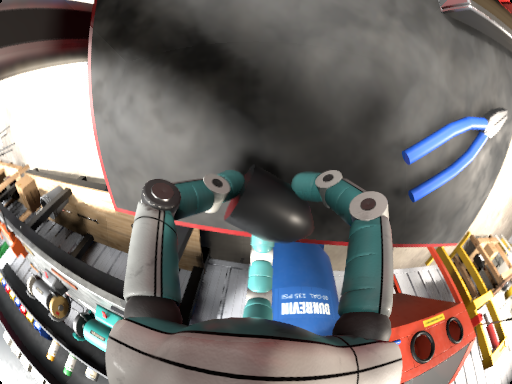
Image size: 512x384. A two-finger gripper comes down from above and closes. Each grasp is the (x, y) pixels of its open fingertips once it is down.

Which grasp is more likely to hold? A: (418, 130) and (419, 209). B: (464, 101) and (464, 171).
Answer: B

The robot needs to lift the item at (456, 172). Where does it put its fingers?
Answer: [[458, 102], [461, 172]]

